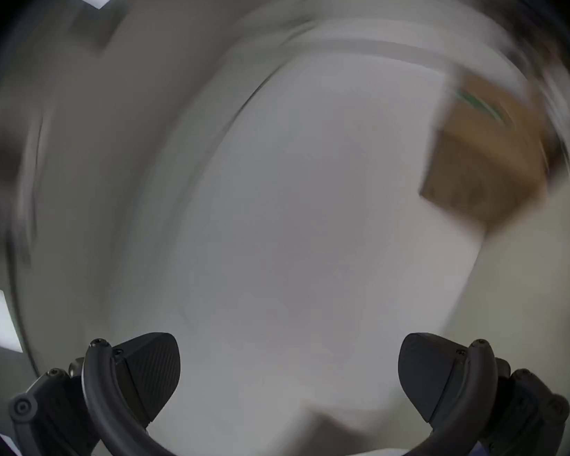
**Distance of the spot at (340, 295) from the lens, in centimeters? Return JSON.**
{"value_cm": 110.3}

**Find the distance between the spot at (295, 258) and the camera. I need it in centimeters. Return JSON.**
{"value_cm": 119.5}

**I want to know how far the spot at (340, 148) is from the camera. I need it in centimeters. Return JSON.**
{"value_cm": 121.7}

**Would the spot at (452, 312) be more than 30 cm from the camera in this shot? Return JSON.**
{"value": true}

